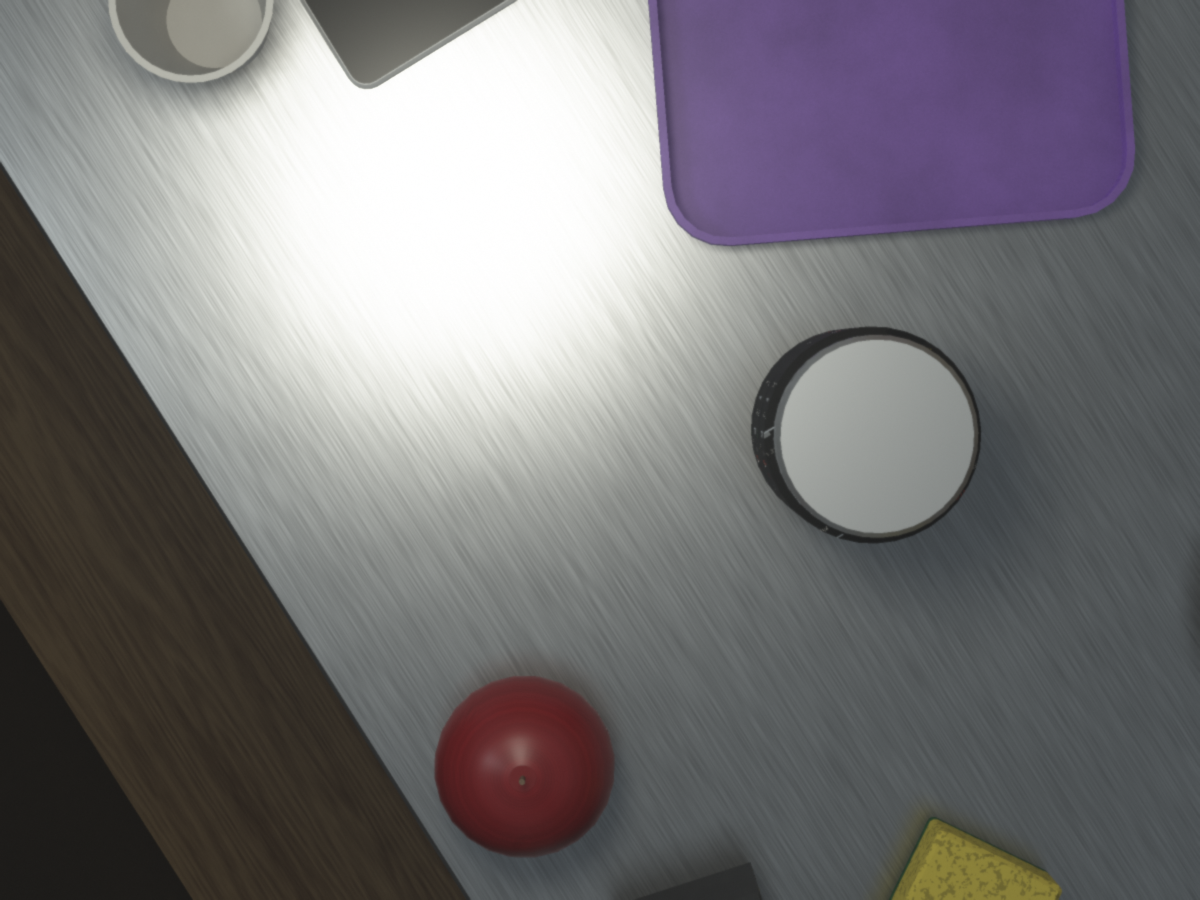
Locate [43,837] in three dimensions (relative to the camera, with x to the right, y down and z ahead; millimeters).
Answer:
(-363, 253, 1919)

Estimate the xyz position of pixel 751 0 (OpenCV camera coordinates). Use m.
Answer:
(0.067, -0.200, 1.305)

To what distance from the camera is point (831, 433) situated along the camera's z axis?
118.6cm

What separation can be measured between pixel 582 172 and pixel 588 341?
7.5 centimetres

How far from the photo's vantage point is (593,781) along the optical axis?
1258mm

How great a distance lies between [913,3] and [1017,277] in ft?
0.427

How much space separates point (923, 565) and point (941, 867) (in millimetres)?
135

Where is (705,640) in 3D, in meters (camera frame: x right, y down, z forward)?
(0.047, 0.085, 1.317)

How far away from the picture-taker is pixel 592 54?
130.9cm

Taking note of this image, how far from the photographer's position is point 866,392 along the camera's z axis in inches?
46.67

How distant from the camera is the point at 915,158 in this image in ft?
4.289

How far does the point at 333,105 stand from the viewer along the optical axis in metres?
1.309

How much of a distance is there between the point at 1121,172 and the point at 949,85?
0.280ft

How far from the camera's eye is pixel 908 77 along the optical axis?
4.285 ft

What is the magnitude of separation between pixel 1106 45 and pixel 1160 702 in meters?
0.294

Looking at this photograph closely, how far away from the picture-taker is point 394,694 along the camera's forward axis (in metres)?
1.318

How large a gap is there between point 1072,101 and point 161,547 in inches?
41.79

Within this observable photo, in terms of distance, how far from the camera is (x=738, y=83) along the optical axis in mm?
1306
